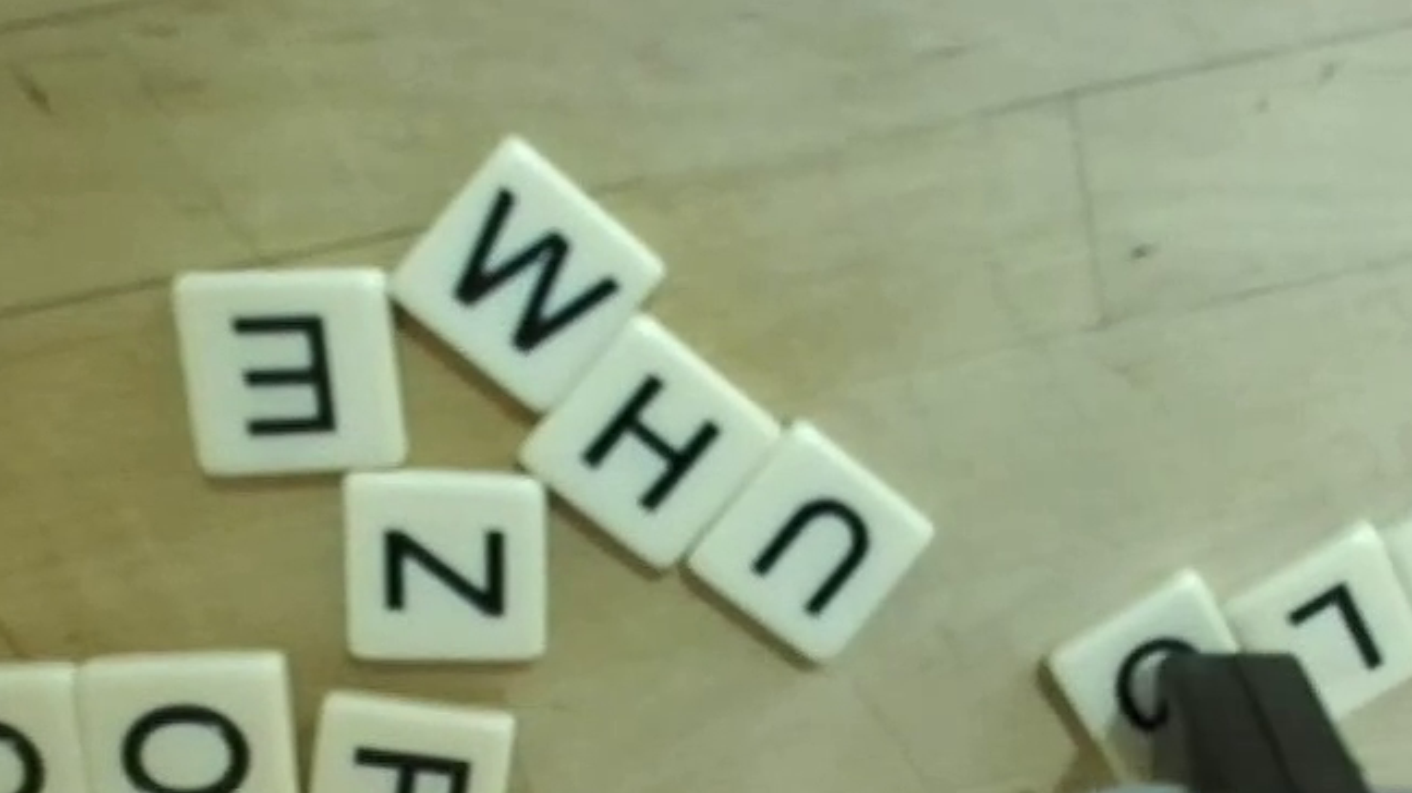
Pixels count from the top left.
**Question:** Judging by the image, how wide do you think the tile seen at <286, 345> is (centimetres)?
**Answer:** 1.9cm

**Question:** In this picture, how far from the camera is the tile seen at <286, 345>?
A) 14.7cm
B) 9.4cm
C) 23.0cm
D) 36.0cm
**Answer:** A

